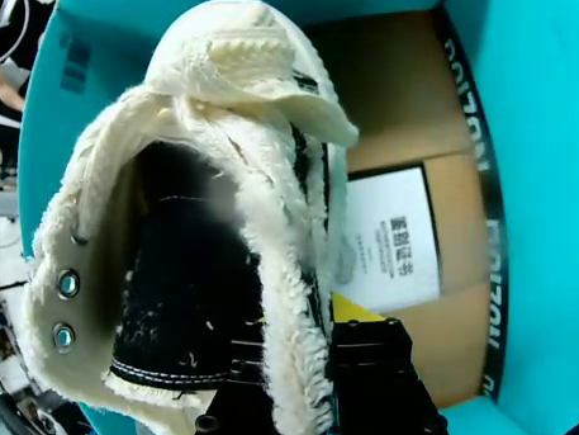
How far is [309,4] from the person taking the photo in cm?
16.0

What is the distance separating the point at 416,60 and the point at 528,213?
0.15m

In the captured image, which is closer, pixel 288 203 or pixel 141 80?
pixel 288 203

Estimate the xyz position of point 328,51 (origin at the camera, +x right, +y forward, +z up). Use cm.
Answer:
(3.0, 19.6, 14.1)

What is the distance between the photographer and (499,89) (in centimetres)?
12.3

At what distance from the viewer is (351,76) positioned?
19.5 centimetres

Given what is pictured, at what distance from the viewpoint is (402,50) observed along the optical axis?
0.18 meters

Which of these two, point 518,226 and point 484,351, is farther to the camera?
point 484,351

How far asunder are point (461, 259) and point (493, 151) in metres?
0.09

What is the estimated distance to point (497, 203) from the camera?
0.16m

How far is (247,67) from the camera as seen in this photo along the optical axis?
0.08 meters

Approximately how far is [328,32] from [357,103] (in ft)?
0.24

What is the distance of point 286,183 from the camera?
0.07 metres

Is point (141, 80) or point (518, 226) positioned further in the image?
point (141, 80)

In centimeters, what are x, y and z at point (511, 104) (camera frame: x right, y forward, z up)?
(14.1, 11.8, 7.1)

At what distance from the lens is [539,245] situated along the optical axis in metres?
0.12

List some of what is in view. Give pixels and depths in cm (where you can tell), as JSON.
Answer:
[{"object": "cardboard box floor", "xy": [406, 184], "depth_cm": 19.2}, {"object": "sneaker", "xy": [190, 266]}]

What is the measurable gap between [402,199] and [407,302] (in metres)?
0.08
